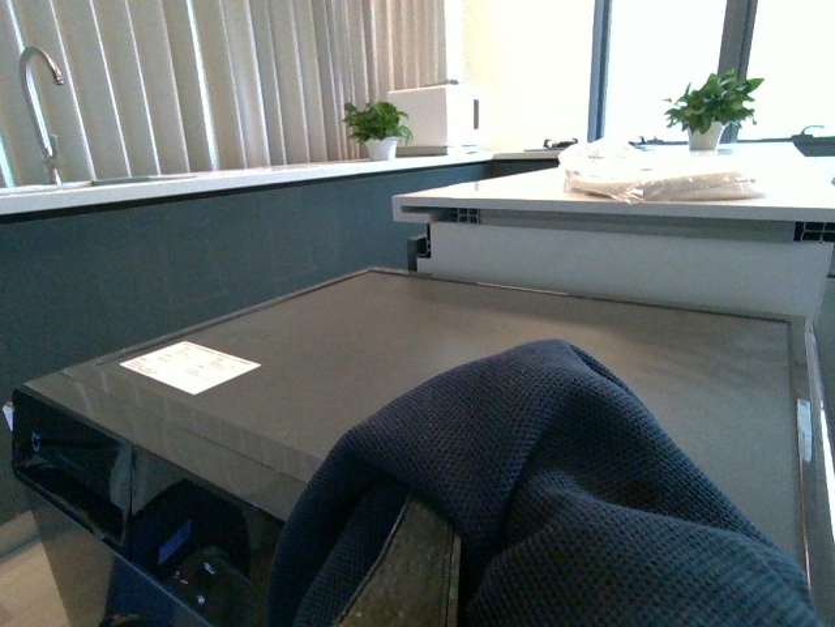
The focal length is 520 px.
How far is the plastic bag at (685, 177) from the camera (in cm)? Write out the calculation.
True span ≈ 27.4 cm
Opposite edges: (563, 166), (761, 185)
Span in the image = √((761 − 563)² + (185 − 166)²) = 199 px
Depth = focal length × true span / span in the image = 520 × 27.4 / 199 = 71.6 cm
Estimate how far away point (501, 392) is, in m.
0.08
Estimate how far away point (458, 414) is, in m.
0.08
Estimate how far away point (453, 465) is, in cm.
7.4
